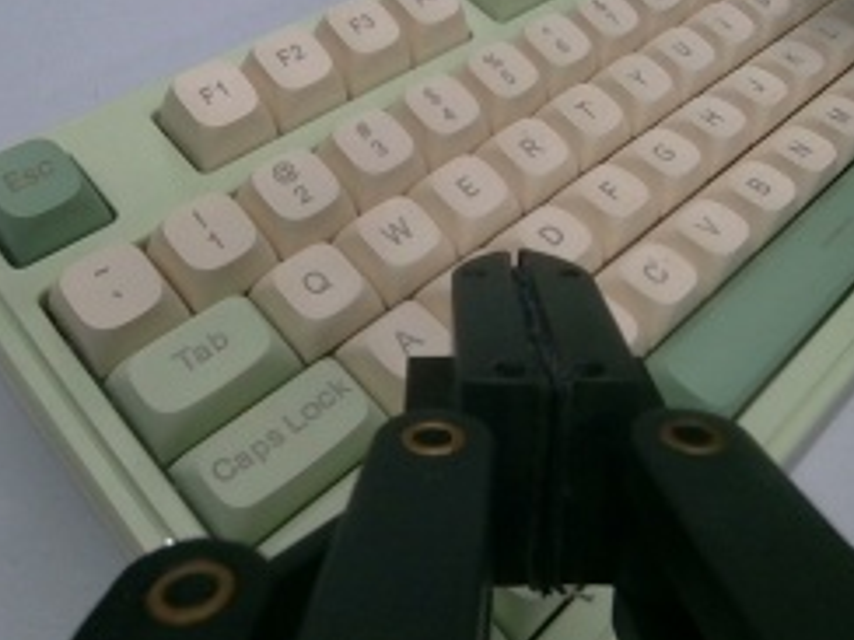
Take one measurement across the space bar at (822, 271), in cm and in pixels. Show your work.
True size ≈ 1.7 cm
Opposite edges: (784, 233), (843, 292)
Size in pixels = √((843 - 784)² + (292 - 233)²) = 83 px
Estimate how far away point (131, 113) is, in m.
0.156
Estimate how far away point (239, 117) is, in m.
0.150
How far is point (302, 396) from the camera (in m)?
0.123
